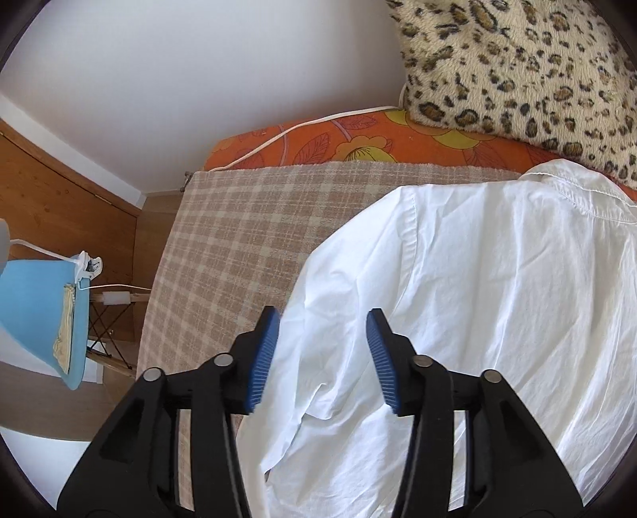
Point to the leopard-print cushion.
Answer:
(517, 67)

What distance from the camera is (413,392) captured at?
0.211 ft

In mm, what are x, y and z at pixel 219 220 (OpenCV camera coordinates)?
(-129, -41, 296)

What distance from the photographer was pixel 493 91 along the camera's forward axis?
146 mm

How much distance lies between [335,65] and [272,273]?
0.276 meters

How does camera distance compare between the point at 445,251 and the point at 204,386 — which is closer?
the point at 204,386

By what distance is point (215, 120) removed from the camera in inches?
17.19

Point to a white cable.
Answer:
(302, 124)

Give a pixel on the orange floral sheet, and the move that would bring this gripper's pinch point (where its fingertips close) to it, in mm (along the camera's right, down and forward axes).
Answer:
[358, 143], offset (41, -156, 120)

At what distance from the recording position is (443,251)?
16.6 cm

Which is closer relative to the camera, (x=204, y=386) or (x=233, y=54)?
(x=204, y=386)

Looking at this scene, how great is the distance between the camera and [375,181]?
220 mm

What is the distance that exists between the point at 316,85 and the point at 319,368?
353 mm

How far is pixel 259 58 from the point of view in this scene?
270mm

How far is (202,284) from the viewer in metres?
0.272

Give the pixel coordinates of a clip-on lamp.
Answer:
(90, 267)

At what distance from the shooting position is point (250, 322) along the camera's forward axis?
0.738 feet

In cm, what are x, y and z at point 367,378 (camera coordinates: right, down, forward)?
(3.3, 8.7, 15.1)

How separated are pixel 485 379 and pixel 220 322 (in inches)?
9.63

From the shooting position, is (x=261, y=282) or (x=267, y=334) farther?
(x=261, y=282)

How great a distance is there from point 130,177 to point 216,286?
1.205 metres

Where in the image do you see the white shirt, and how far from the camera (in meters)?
[498,287], 0.140 meters

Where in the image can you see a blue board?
(36,310)
